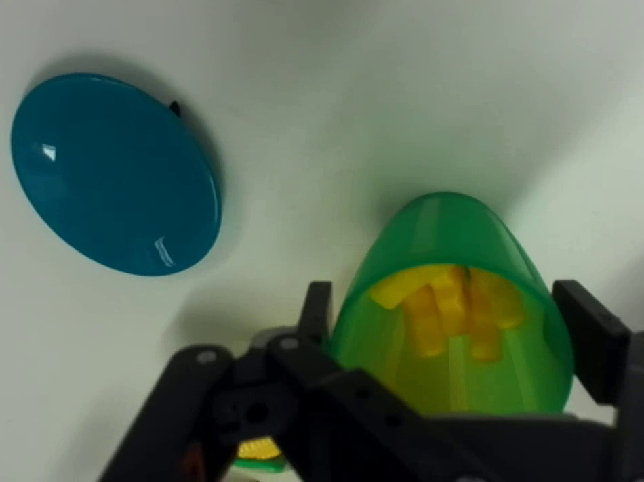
[request] To push the green cup away from the blue-green round lid, which side of the green cup does my hand go on, left or right, from the camera's view?
[reply] Left
[request] A tray lid slides in from the camera's right side. Which is hidden last: the green cup or the blue-green round lid?
[reply] The blue-green round lid
